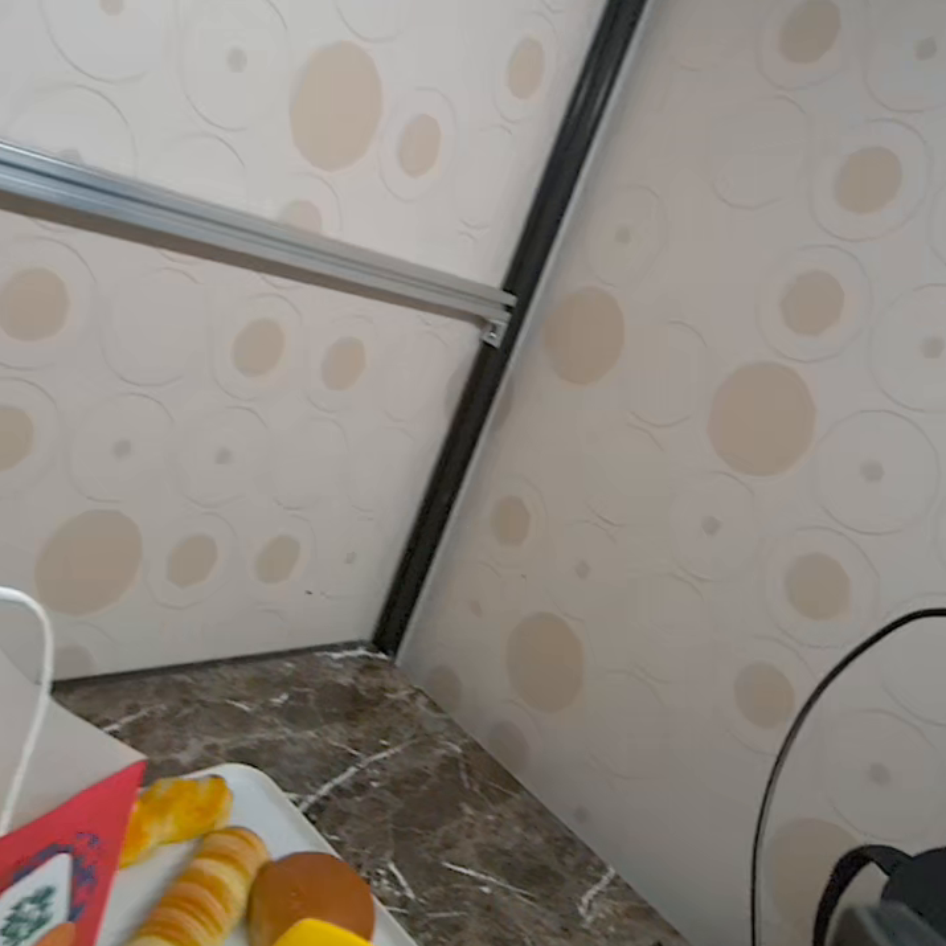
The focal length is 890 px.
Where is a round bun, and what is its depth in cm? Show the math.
Pixel: (304, 885)
Opposite edges: (248, 911), (369, 890)
Apparent span = sqrt((369 - 248)^2 + (911 - 890)^2) = 123 px
Physical span ≈ 8.9 cm
Depth = focal length * physical span / apparent span = 890 * 8.9 / 123 = 64.4 cm
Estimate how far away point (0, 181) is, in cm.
62.3
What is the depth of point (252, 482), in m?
0.93
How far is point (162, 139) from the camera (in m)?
0.71
